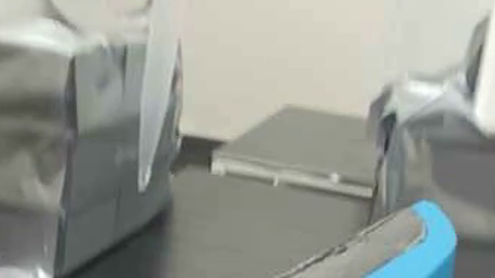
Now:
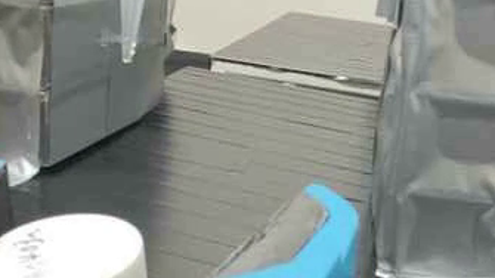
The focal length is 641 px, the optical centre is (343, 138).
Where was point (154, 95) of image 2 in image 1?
[160, 200]
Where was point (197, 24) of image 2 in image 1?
[197, 107]
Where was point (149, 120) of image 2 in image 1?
[156, 225]
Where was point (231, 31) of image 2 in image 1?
[230, 115]
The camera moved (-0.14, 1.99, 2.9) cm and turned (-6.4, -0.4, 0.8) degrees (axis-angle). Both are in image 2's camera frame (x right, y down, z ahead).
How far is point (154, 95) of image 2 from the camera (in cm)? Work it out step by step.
Same point in image 1: (160, 200)
Lens distortion: small
Without the rotation = (160, 200) rotated by (6.4, 0.4, -0.8) degrees = (166, 131)
Parallax in y = 131 − 95 = 36 px
Pixels from centre = 131 − 138 = -7 px
Depth = (focal length × move down − pixels from centre × move ahead) ÷ parallax = (641 × 1.99 − (-7) × 2.9) ÷ 36 = (1275.59 − (-20.3)) ÷ 36 = 1295.89 ÷ 36 = 36.0 cm
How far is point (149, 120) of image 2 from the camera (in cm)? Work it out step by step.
Same point in image 1: (156, 225)
Lens distortion: small
Without the rotation = (156, 225) rotated by (6.4, 0.4, -0.8) degrees = (163, 155)
Parallax in y = 155 − 120 = 35 px
Pixels from centre = 155 − 138 = 17 px
Depth = (focal length × move down − pixels from centre × move ahead) ÷ parallax = (641 × 1.99 − 17 × 2.9) ÷ 35 = (1275.59 − 49.3) ÷ 35 = 1226.29 ÷ 35 = 35.0 cm
